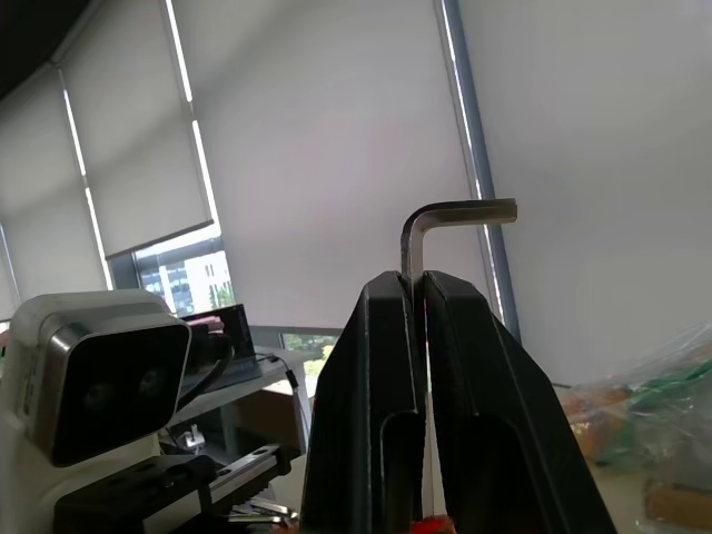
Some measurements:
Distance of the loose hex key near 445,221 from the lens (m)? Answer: The depth is 0.101 m.
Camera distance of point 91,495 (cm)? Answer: About 13.8 cm from the camera.
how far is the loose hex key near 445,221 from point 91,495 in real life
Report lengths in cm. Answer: I get 13.9 cm.
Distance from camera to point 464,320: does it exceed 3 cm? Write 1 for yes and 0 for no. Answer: 1
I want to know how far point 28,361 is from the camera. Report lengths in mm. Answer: Its depth is about 118 mm.
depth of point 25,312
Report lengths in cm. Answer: Maybe 12.2 cm.
